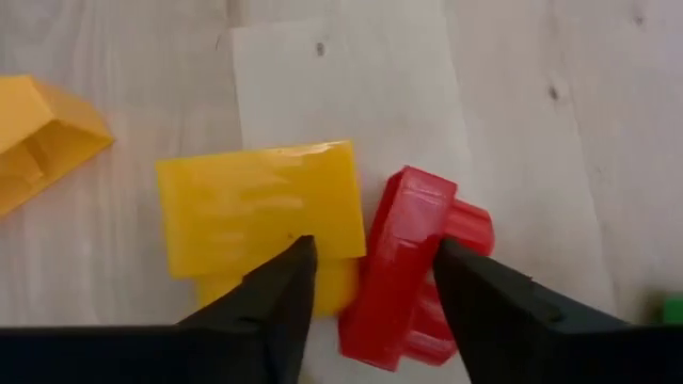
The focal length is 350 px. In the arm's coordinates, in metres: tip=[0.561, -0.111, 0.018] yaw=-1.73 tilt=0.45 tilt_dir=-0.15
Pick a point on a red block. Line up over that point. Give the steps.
Red block: at (399, 272)
Spot straight below the gripper: (374, 252)
Gap right in the image ≈ 0.007 m
Gap up in the image ≈ -0.005 m
Image right, in the arm's axes = (cos(yaw), sin(yaw)) = (cos(-1.73), sin(-1.73)) = (-0.159, -0.987)
Image up, in the arm's axes = (-sin(yaw), cos(yaw)) = (0.987, -0.159)
Move = gap right * image right + gap up * image up = 0.007 * (-0.159, -0.987) + (-0.005) * (0.987, -0.159) = (-0.006, -0.006) m
Goal = tip + move = (0.561, -0.111) + (-0.006, -0.006) = (0.555, -0.117) m
Distance to move = sqrt((-0.006)^2 + (-0.006)^2) = 0.008 m
Lined up before moving (within 0.02 m)? 0.008 < 0.02, so yes
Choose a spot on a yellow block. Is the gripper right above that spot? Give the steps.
Yellow block: at (260, 208)
Spot straight below the gripper: (374, 252)
Gap right in the image ≈ -0.031 m
Gap up in the image ≈ 0.013 m
Image right, in the arm's axes = (cos(yaw), sin(yaw)) = (cos(-1.73), sin(-1.73)) = (-0.159, -0.987)
Image up, in the arm's axes = (-sin(yaw), cos(yaw)) = (0.987, -0.159)
Move = gap right * image right + gap up * image up = -0.031 * (-0.159, -0.987) + 0.013 * (0.987, -0.159) = (0.018, 0.029) m
Goal = tip + move = (0.561, -0.111) + (0.018, 0.029) = (0.579, -0.082) m
Distance to move = sqrt(0.018^2 + 0.029^2) = 0.034 m
Lined up (within 0.02 m)? 0.034 >= 0.02, so no
